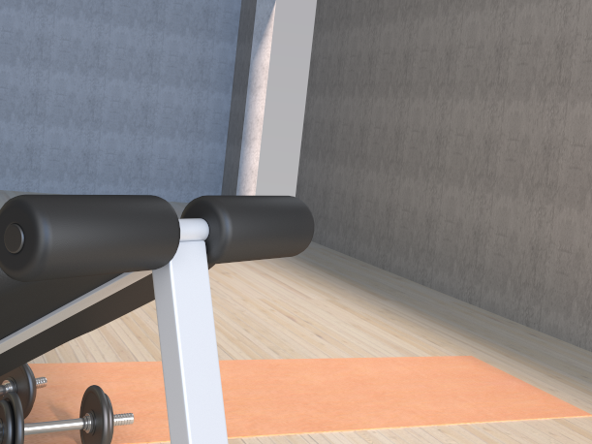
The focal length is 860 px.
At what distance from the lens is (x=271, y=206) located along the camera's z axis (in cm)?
109

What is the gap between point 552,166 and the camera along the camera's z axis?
161 inches

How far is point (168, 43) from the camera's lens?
830 centimetres

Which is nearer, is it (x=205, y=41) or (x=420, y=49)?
(x=420, y=49)

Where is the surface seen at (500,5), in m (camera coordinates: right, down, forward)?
(1.11, -1.17, 4.55)

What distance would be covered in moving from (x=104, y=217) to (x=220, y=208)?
0.60ft

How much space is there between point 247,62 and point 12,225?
7575mm

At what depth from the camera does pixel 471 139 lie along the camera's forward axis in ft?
15.5

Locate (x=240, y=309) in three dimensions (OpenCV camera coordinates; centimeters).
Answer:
(-25, 40, 394)

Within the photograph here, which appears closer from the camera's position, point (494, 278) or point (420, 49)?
point (494, 278)

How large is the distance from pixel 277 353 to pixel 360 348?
38 centimetres

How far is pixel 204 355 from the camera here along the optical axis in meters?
0.99

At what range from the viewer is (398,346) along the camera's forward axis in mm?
3543

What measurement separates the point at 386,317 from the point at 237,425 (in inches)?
69.2

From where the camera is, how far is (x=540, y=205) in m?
4.17

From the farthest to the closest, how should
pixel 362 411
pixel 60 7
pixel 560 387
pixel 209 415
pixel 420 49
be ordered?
pixel 60 7, pixel 420 49, pixel 560 387, pixel 362 411, pixel 209 415

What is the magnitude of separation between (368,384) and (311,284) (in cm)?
183

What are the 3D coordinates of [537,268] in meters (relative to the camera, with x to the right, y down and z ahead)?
(1.18, 0.23, 4.16)

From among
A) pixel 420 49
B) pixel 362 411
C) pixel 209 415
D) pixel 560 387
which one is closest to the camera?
pixel 209 415

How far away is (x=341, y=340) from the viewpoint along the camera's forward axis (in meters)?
3.55

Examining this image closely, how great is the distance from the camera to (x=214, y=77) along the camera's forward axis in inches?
336

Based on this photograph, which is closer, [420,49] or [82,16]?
[420,49]

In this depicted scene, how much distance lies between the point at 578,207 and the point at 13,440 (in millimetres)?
2792
